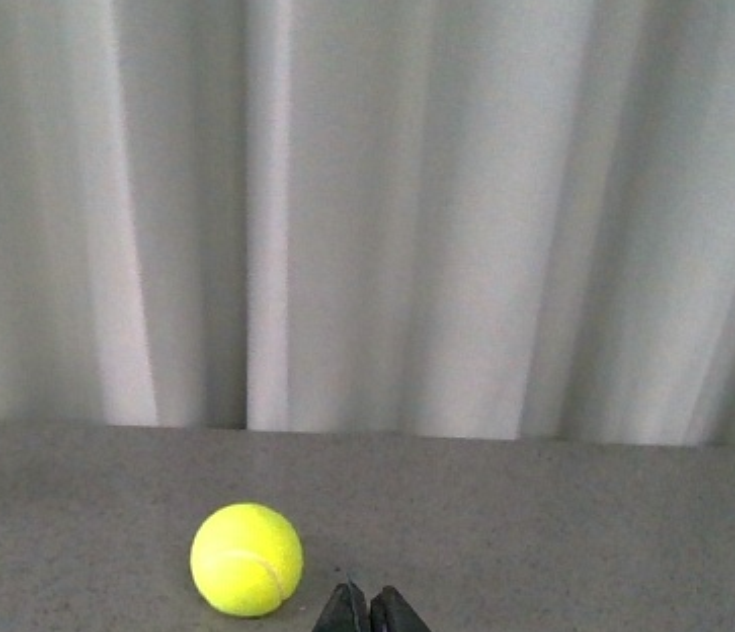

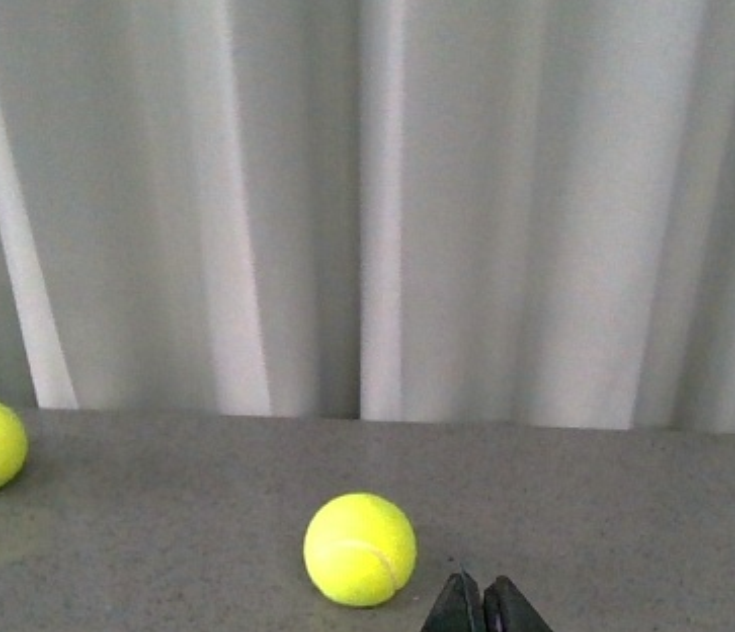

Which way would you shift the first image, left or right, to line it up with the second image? right
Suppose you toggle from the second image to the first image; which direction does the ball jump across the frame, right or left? left
